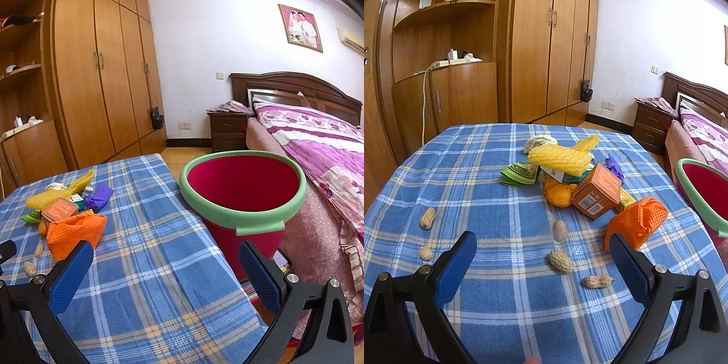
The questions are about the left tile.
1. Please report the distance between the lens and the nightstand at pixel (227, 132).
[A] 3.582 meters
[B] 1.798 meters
B
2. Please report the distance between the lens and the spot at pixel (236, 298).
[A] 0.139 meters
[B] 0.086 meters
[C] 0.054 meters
A
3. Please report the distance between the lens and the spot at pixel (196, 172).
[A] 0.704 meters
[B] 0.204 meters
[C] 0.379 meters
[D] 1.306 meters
C
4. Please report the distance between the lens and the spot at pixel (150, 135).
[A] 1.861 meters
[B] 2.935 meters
A
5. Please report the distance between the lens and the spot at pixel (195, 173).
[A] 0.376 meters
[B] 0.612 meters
A
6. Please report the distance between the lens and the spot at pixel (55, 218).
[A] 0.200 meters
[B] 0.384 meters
A
